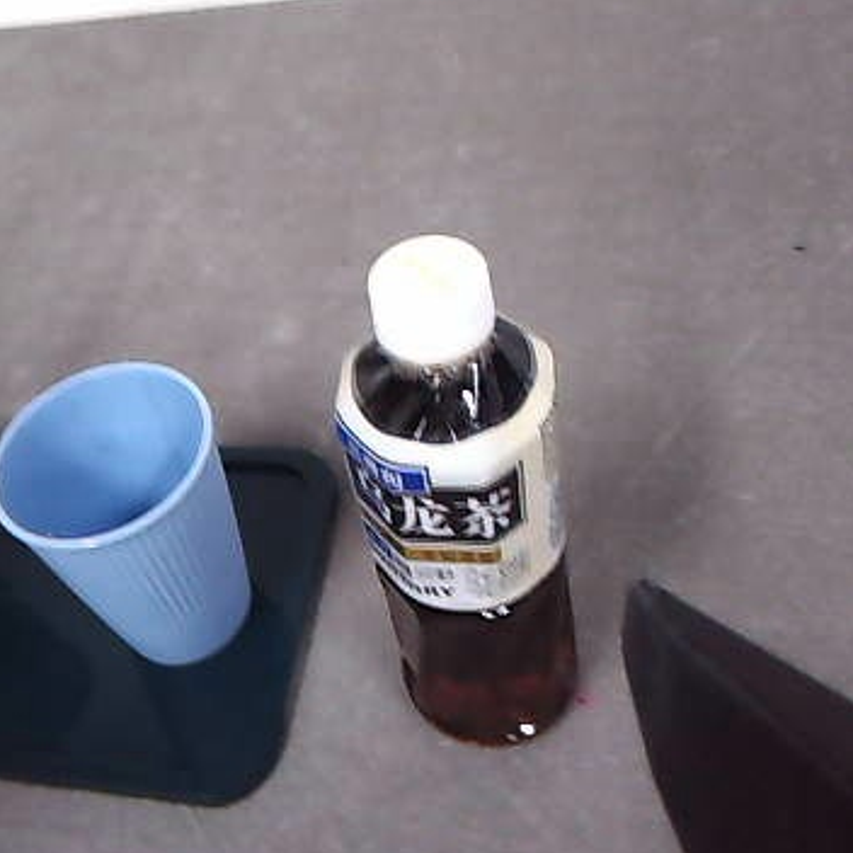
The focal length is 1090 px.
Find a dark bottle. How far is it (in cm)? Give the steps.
Position in the image: (459, 495)
Endpoints: (358, 499), (558, 483)
Size in pixels = √((558 - 358)² + (499 - 483)²) = 201 px
Physical size ≈ 5.6 cm
Depth = focal length · physical size / size in pixels = 1090 · 5.6 / 201 = 30.4 cm
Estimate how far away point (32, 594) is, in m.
0.478
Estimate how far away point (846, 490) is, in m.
0.434
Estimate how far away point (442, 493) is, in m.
0.286
